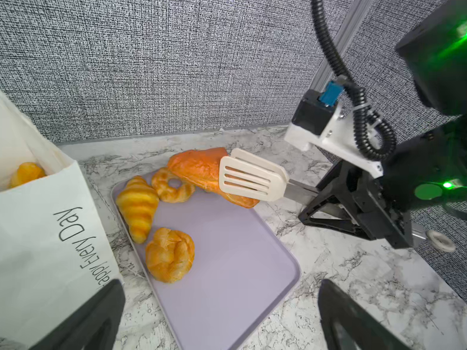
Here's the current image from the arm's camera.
> Horizontal alignment with the orange-brown bread near (196, 167) requires moving which way, left or right?
left
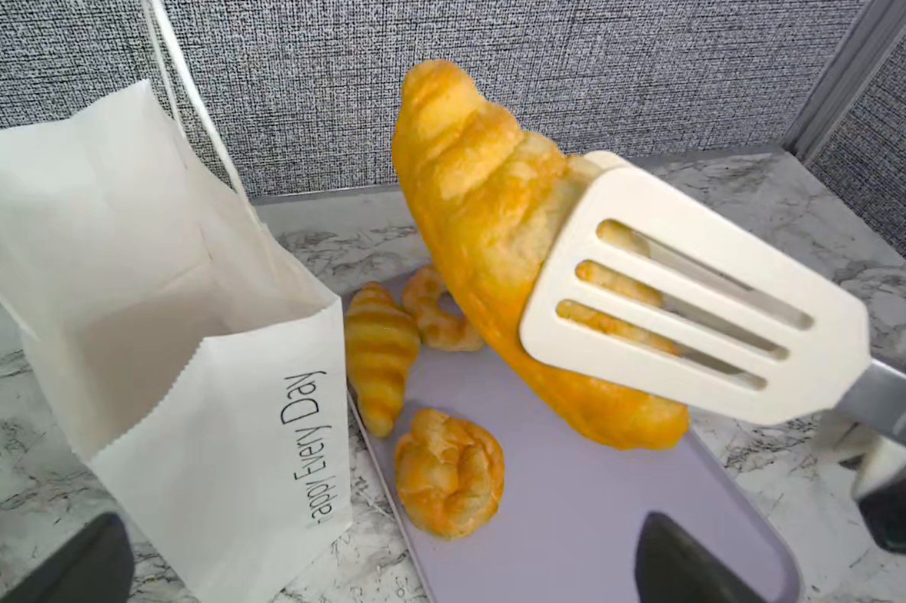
> Horizontal alignment with the big croissant near (481, 207) requires moving which way, left or right?
right
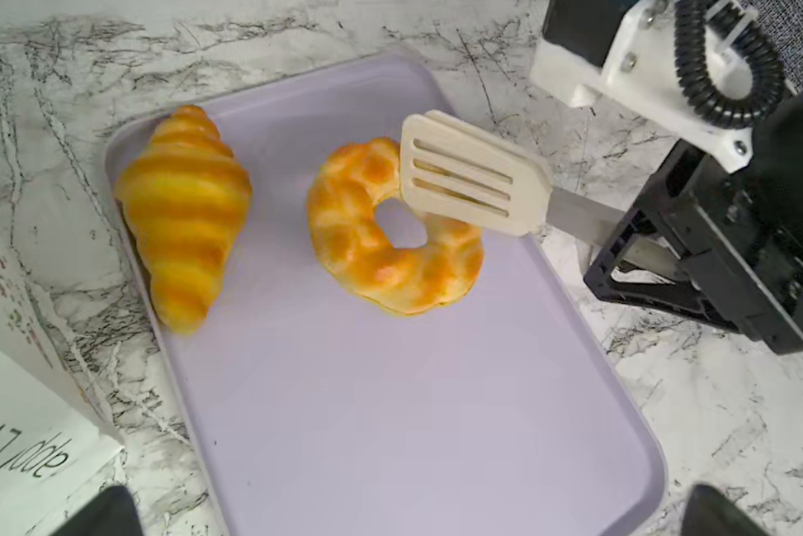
> Horizontal alignment with the yellow-and-orange striped toy croissant requires moving which way, left or right?
left
